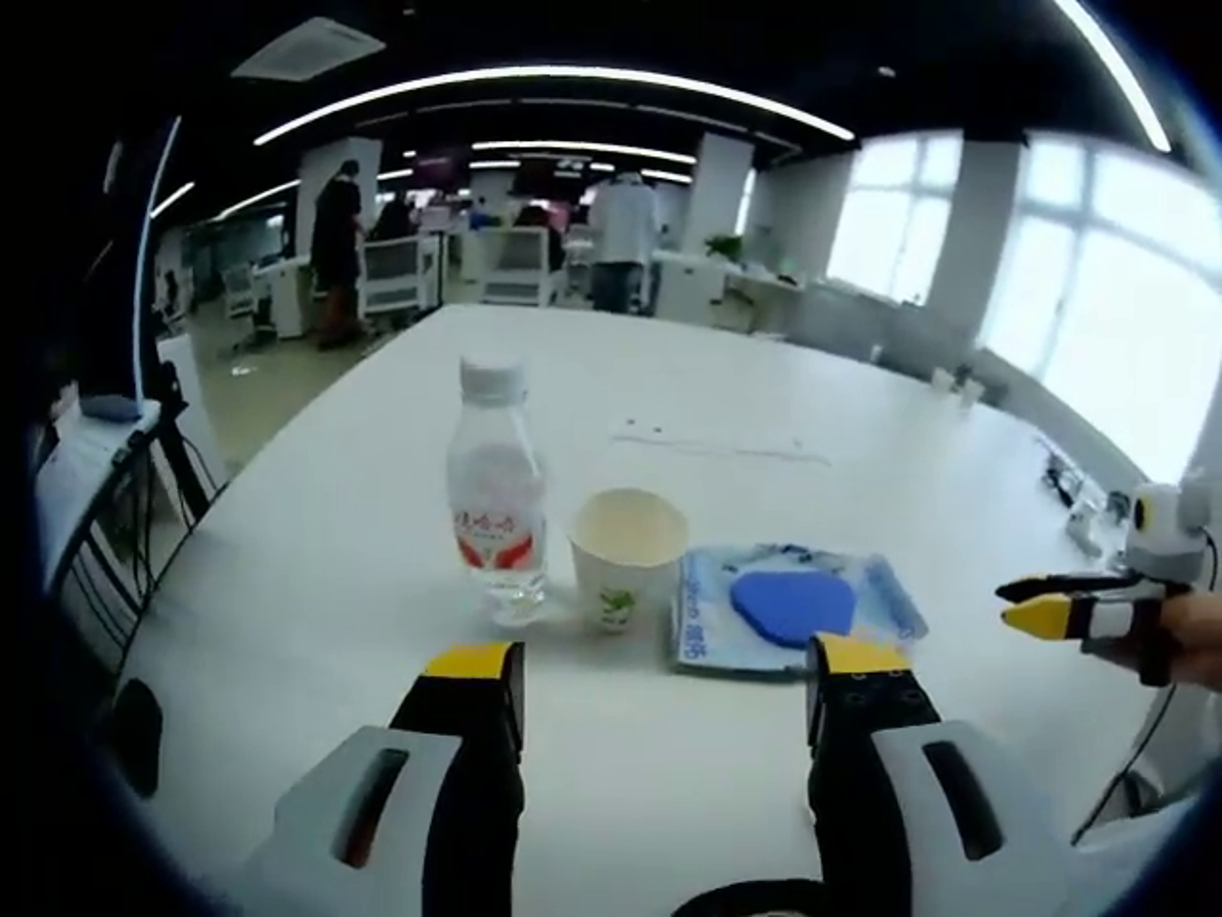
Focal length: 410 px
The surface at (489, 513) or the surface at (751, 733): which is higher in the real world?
The surface at (489, 513)
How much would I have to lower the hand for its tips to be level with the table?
0.129 m
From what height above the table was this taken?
0.241 m
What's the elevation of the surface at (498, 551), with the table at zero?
0.081 m
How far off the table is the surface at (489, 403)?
0.157 m
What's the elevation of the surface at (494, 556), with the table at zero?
0.077 m
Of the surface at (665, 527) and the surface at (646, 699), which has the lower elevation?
The surface at (646, 699)
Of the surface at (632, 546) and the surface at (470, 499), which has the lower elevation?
The surface at (632, 546)
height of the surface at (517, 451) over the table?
0.133 m
